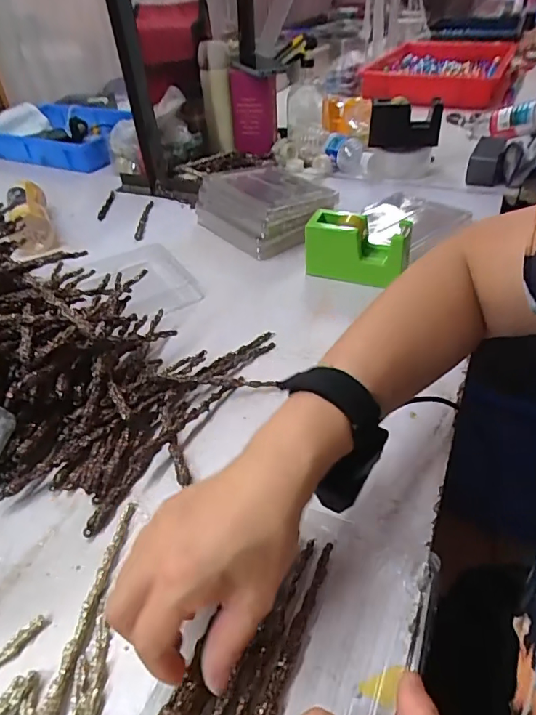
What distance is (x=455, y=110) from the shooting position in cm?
127.5

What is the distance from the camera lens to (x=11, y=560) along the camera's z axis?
0.38 metres

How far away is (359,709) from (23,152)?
3.762ft

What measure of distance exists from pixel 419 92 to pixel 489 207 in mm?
584

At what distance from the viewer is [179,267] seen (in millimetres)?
673

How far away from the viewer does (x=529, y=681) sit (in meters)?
0.29

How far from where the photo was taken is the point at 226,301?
2.087 feet

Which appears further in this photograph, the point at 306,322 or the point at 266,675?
the point at 306,322

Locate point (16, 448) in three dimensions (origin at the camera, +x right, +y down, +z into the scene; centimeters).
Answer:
(-21.5, 7.8, 41.5)

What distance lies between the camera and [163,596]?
254mm

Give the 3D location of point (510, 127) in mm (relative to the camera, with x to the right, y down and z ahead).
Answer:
(502, -476, 1008)

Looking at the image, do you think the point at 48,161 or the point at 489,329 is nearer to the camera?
the point at 489,329

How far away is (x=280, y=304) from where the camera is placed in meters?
0.63

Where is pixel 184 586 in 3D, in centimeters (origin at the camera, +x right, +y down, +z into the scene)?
(-4.4, 11.9, 25.3)

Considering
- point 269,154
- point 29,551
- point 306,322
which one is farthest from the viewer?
point 269,154

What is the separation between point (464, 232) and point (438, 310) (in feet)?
0.21

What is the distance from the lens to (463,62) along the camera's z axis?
5.324 ft

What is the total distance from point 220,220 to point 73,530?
513 millimetres

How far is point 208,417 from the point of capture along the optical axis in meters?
0.48

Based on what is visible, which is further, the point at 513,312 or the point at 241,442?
the point at 241,442

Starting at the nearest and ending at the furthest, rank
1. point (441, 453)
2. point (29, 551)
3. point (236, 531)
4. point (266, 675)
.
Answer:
point (236, 531)
point (266, 675)
point (29, 551)
point (441, 453)

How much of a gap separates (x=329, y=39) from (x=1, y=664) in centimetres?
212.8

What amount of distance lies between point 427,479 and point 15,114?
3.964ft
